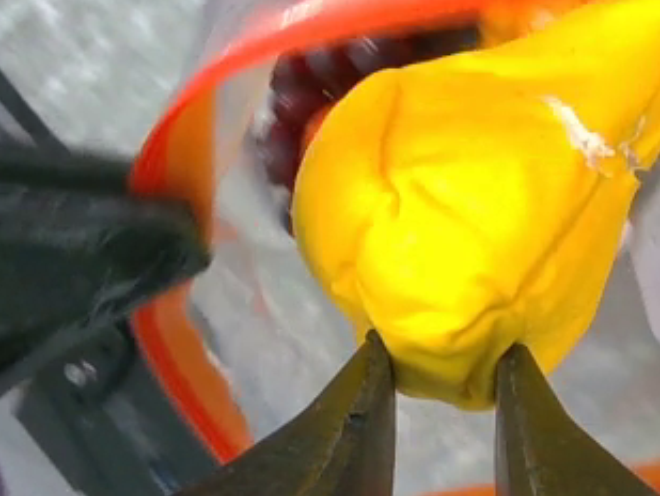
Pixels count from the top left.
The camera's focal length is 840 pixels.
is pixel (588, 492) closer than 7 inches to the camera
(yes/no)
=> Yes.
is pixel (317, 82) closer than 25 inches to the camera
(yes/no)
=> Yes.
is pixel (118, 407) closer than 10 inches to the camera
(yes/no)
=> No.
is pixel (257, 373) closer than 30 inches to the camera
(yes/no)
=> Yes.
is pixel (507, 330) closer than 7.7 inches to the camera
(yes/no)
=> Yes.
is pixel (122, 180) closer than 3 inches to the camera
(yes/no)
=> No.
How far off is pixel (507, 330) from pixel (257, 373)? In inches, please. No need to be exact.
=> 12
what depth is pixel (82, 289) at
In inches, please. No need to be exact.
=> 5
